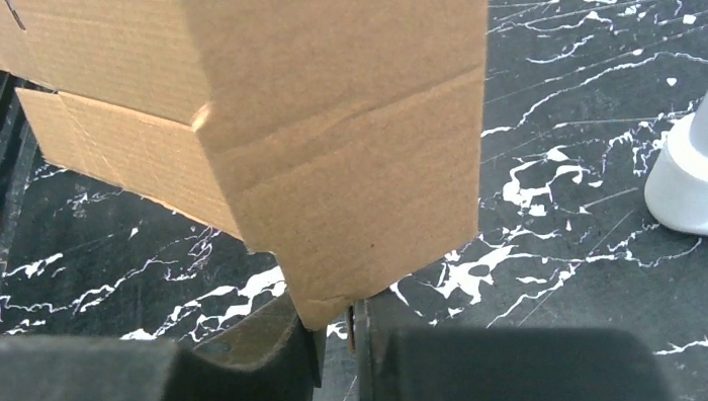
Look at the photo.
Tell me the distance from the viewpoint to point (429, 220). 10.1 cm.
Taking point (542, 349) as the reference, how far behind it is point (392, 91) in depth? 4.6 cm.
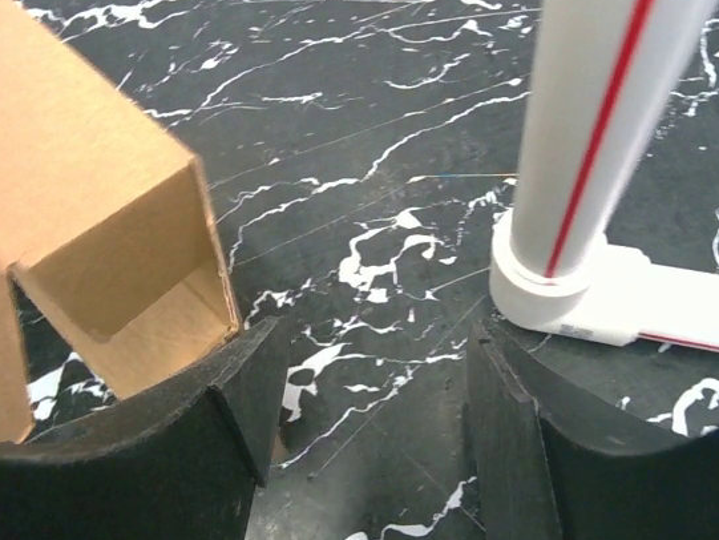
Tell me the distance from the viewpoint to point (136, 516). 6.5 cm.
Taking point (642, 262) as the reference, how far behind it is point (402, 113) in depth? 7.4 cm.
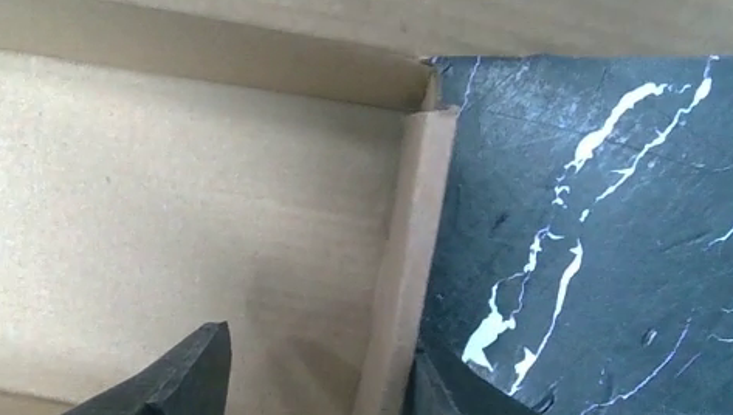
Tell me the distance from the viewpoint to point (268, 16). 15.3 cm.
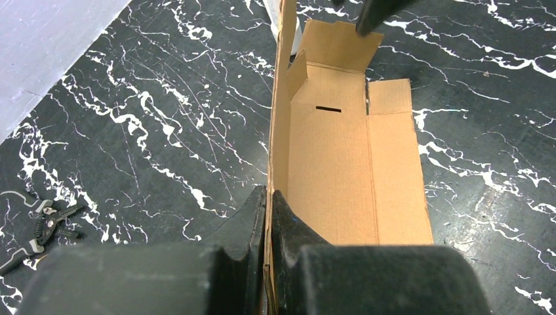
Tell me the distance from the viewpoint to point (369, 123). 31.2 cm.
